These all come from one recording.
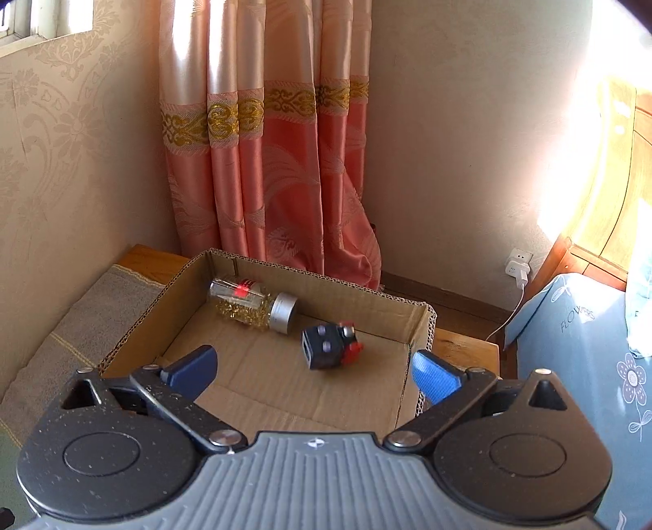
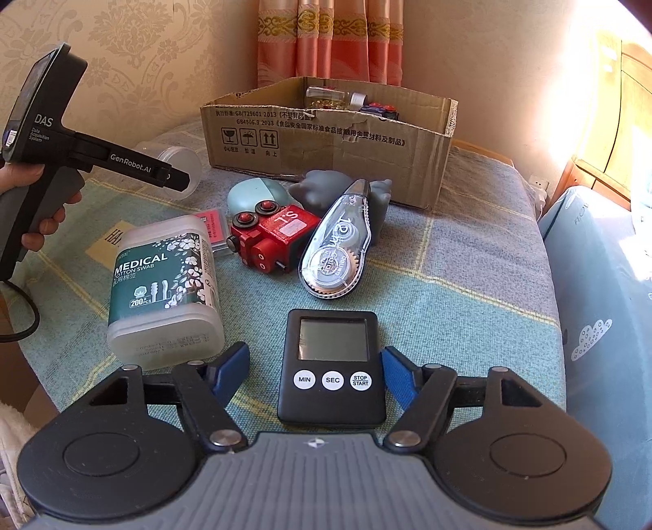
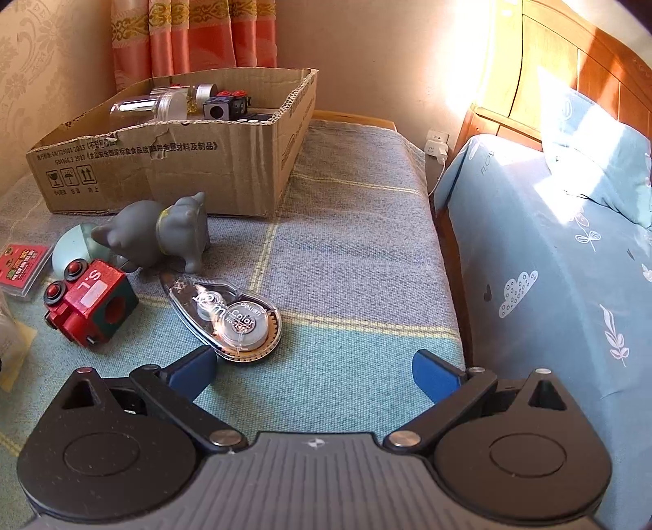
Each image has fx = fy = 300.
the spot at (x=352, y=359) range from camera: 16 centimetres
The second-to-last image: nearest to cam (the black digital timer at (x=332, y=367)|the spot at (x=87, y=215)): the black digital timer at (x=332, y=367)
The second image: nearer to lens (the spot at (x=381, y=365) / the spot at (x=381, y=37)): the spot at (x=381, y=365)
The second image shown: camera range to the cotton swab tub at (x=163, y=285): 14 centimetres
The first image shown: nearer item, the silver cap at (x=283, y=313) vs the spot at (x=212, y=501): the spot at (x=212, y=501)
